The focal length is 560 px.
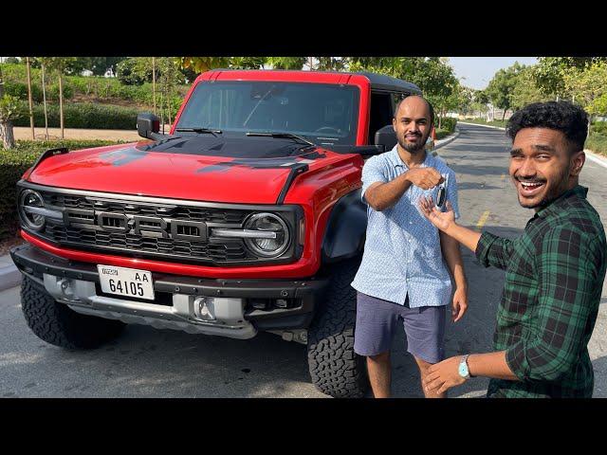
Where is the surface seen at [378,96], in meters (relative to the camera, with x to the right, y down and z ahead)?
(0.61, -1.07, 4.54)

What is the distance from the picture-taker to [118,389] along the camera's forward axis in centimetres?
345

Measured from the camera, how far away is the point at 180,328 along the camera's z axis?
10.1 feet

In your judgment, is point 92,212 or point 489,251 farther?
point 92,212

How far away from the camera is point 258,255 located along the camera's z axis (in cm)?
293

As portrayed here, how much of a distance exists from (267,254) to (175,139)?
154 cm

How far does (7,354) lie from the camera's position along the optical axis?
3.92 m

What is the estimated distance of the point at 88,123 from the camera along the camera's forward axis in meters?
30.1

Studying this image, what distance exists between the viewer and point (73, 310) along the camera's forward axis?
3.61 m

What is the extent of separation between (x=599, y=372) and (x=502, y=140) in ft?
116

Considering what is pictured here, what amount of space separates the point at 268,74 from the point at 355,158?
1.20 meters

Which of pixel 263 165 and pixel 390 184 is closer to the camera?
pixel 390 184

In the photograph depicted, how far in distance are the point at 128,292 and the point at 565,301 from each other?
2.31 metres

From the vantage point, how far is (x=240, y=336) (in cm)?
305

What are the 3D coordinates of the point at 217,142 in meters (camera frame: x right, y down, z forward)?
(-0.59, -0.58, 3.85)

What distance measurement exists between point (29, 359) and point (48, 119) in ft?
90.0

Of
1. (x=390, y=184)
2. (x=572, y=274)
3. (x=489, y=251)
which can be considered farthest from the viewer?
(x=390, y=184)

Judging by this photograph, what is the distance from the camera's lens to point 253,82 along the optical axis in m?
4.50

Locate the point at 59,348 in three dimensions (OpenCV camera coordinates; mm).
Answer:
(-1772, 877, 4055)

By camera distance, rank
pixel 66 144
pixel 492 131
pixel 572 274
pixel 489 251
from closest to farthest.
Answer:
pixel 572 274, pixel 489 251, pixel 66 144, pixel 492 131

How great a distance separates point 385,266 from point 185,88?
138 feet

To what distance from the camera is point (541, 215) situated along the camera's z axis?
63.1 inches

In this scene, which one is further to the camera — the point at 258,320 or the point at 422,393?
the point at 422,393
